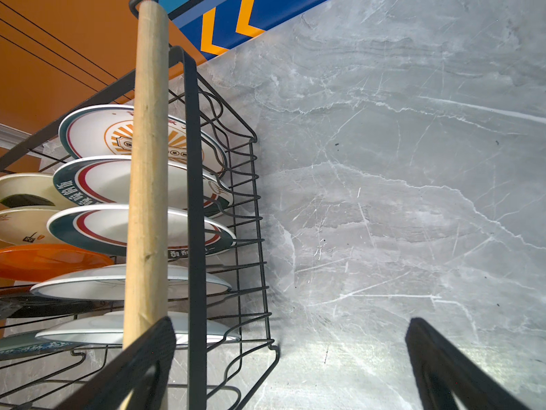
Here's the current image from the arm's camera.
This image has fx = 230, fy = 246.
* **left-right and up-down from the tool axis to the sunburst plate at (90, 130) (centimeters; positive means right and down):** (-22, -4)
* **lateral correction for the orange plate at (38, 260) (centimeters; use signs: + is right):** -36
* **axial distance tip to the sunburst plate at (90, 130) (centimeters):** 19
* **tool tip to the orange plate at (38, 260) along axis (centimeters):** 20
